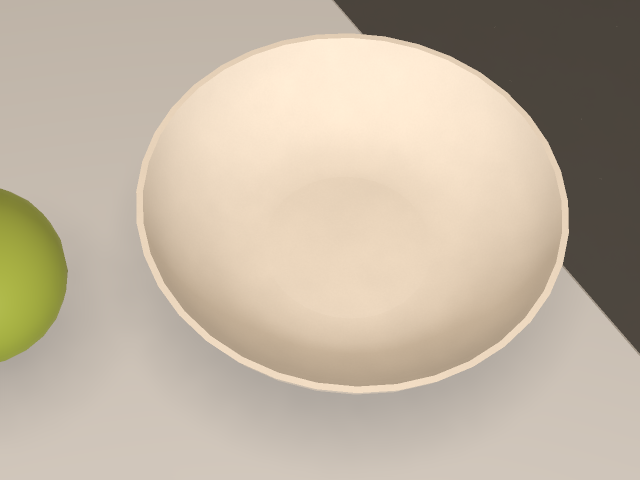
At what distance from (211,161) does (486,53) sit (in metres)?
1.299

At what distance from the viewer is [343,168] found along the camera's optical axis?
24.92 inches

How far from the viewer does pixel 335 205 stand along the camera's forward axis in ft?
2.038

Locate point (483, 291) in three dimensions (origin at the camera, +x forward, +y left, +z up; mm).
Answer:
(588, -76, -24)

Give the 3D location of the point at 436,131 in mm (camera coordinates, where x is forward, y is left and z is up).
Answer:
(632, -58, 54)

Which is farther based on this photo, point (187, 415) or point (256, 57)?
point (256, 57)

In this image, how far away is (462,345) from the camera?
0.563 metres

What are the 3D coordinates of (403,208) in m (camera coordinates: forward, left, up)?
(0.622, -0.041, 0.015)

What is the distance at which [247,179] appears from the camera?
62.2 cm

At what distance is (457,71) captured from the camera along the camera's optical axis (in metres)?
0.620

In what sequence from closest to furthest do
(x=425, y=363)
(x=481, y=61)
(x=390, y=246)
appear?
(x=425, y=363) < (x=390, y=246) < (x=481, y=61)

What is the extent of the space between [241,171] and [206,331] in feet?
0.370

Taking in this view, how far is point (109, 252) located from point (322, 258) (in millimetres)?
102

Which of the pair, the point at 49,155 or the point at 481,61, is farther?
the point at 481,61

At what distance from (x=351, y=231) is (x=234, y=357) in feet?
0.369

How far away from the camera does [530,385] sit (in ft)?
1.894

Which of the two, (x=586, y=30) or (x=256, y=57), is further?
(x=586, y=30)

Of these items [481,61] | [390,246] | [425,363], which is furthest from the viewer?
[481,61]

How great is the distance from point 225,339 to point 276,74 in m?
0.147

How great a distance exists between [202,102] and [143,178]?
0.056 metres

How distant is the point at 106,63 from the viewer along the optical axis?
0.669 metres

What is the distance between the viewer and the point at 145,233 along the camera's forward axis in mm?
559

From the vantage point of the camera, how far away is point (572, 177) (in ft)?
5.719
